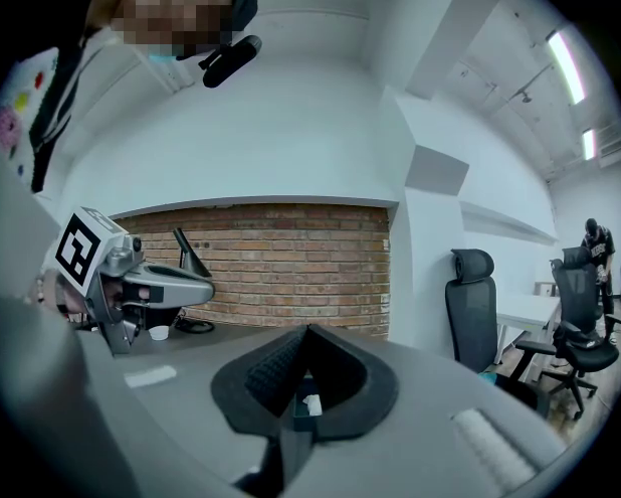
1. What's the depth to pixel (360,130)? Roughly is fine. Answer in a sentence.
Its depth is about 77 cm.
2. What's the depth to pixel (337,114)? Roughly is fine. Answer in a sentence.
Its depth is about 78 cm.
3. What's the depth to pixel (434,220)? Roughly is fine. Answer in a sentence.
Its depth is about 66 cm.
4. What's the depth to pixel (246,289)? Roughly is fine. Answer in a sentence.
Its depth is about 78 cm.
